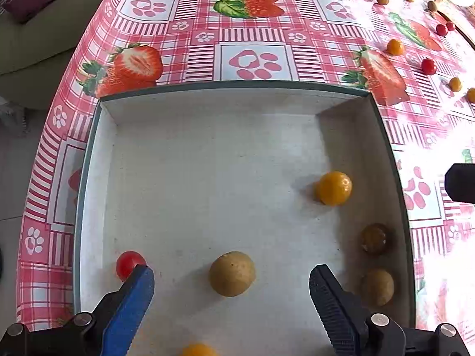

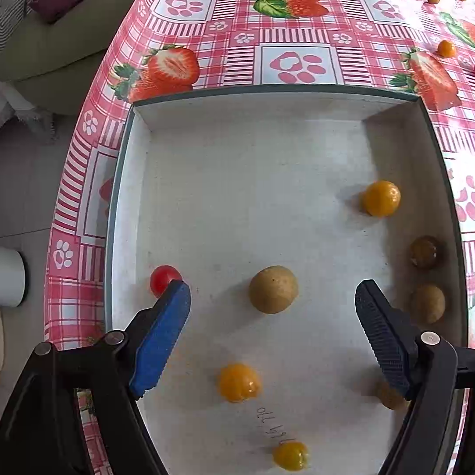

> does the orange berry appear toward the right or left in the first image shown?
right
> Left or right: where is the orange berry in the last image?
right
